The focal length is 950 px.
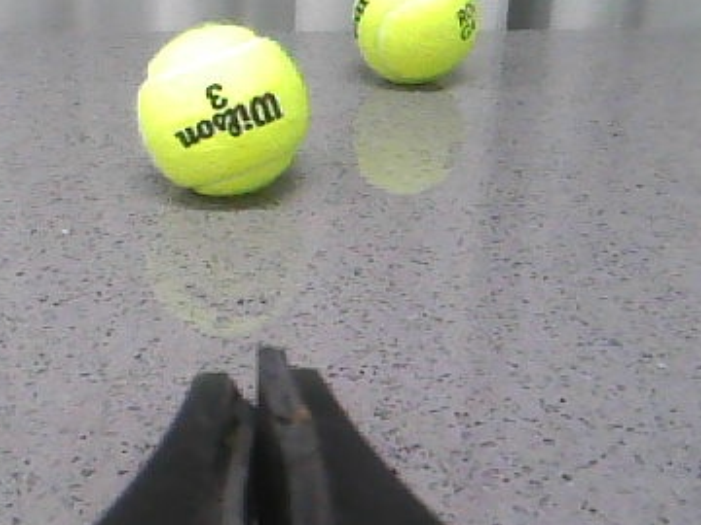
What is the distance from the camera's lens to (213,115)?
34.6 centimetres

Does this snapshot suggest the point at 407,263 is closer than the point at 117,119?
Yes

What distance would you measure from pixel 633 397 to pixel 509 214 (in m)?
0.120

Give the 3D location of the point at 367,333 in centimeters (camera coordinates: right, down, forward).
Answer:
(0.5, 2.2, 29.3)

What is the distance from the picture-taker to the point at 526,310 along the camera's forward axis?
310mm

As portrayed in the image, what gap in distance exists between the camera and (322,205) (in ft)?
1.237

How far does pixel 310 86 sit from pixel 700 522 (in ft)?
1.127

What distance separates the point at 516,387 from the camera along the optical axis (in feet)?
0.889

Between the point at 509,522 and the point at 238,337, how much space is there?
0.101 metres

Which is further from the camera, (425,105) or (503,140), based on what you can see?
(425,105)

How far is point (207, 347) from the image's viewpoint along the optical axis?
28.3 centimetres

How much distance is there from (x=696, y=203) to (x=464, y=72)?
190 mm

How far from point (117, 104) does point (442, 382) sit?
0.283 m

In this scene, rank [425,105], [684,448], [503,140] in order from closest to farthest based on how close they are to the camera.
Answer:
[684,448] → [503,140] → [425,105]

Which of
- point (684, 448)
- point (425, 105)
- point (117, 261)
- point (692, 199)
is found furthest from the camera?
point (425, 105)

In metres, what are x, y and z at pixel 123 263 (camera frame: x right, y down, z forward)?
(-0.079, 0.000, 0.328)

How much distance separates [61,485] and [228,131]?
0.161 meters

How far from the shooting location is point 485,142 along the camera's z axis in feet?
1.457

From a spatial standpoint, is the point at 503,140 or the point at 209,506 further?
the point at 503,140

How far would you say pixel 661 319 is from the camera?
1.008 feet

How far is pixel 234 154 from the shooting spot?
35.4 cm

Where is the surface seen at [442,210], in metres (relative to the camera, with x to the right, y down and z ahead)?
(0.036, -0.020, 0.375)

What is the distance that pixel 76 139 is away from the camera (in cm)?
43.7
